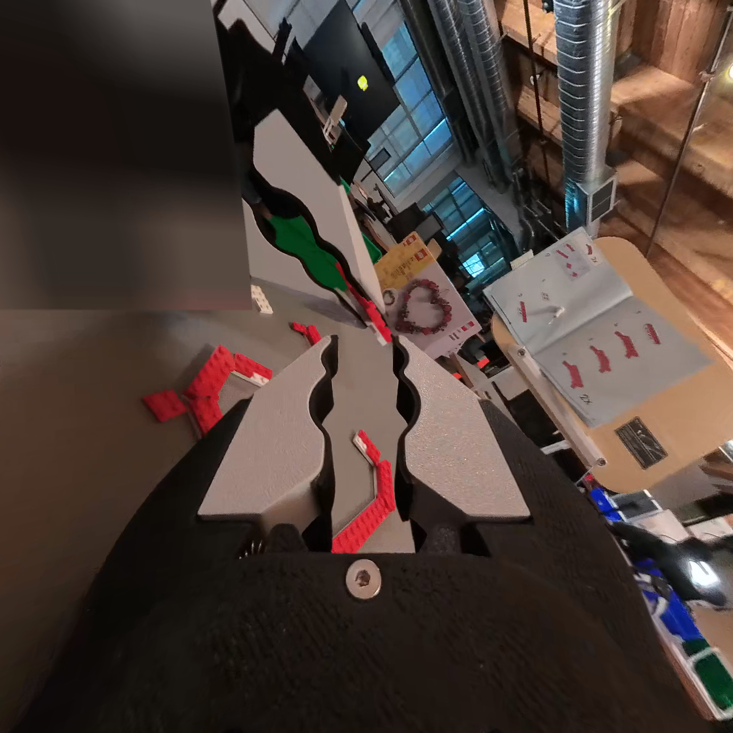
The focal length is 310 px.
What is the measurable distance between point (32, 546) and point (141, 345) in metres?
0.107

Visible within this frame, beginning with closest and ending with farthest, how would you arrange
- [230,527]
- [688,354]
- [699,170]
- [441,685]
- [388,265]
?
[441,685] → [230,527] → [688,354] → [388,265] → [699,170]

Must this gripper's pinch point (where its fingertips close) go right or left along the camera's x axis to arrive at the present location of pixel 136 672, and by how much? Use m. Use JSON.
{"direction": "left", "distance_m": 0.030}

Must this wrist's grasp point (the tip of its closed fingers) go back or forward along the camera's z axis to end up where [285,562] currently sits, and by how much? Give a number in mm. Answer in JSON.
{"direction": "back", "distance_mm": 101}

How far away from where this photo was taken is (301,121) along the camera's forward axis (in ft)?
0.451

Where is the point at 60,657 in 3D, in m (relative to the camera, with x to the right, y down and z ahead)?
(-0.097, 0.093, 0.098)

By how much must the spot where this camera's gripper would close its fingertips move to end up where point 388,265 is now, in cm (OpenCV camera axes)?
(4.6, -19.3, 47.7)

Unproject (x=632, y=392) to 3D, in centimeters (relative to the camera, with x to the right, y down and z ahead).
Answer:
(34.6, 3.3, 40.0)

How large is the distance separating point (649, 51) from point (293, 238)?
473.5 cm

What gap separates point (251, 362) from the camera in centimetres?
23.1

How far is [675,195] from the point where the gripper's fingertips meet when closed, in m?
5.458

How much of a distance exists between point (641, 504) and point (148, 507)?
12.634ft

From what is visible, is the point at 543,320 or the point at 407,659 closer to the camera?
the point at 407,659

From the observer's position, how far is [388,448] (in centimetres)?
33.9

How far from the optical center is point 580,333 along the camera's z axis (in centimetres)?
44.5

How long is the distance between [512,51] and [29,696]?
671.2cm

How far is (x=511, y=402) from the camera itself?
2547 millimetres

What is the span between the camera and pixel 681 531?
9.600 ft

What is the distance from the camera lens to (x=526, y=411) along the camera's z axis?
2.487 meters

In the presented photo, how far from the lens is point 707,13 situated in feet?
7.665

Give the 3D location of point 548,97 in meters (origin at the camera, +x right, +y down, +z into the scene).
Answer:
(2.737, -4.061, 4.637)

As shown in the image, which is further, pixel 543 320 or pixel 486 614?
pixel 543 320

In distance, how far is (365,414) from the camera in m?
0.341

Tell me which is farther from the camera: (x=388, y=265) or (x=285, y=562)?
(x=388, y=265)

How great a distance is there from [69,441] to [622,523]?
402.2cm

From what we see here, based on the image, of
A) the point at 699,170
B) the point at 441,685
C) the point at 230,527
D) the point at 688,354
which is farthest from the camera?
the point at 699,170

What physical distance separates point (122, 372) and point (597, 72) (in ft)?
12.845
